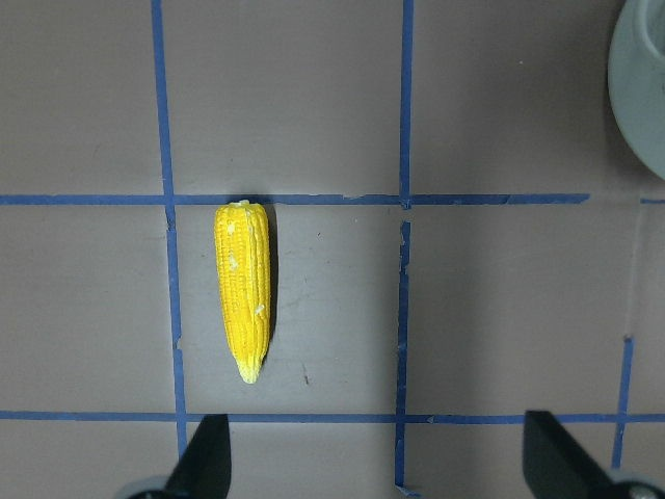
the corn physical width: 41mm
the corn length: 161mm
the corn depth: 398mm
